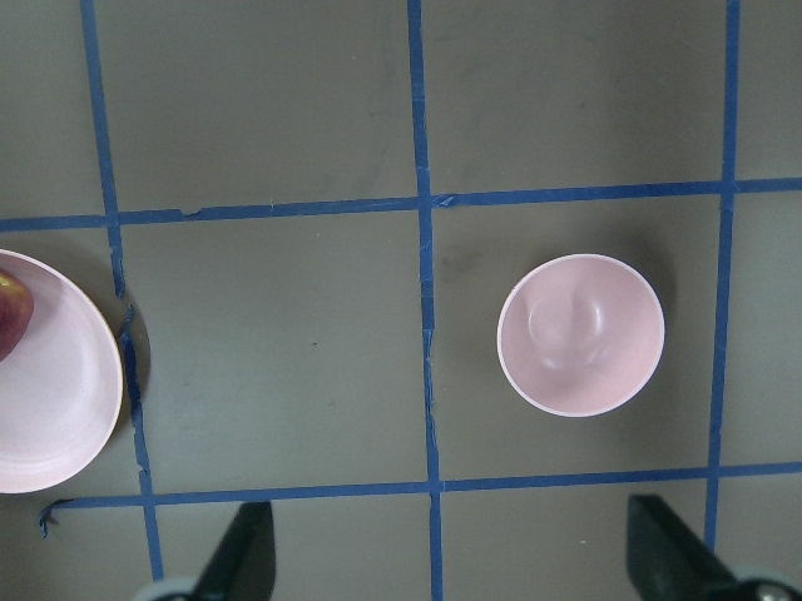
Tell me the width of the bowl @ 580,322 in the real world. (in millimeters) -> 117
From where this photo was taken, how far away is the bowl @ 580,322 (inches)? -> 18.1
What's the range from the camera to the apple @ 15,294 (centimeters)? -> 41.8
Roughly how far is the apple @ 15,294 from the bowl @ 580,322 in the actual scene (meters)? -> 0.422
